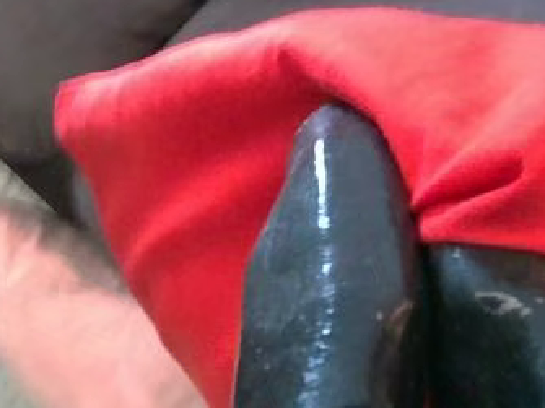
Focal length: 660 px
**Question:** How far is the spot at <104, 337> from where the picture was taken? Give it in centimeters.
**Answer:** approx. 57.9 centimeters

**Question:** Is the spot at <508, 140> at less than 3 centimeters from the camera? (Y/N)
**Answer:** N

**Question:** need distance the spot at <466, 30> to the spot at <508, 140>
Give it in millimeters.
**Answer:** approx. 26 millimeters

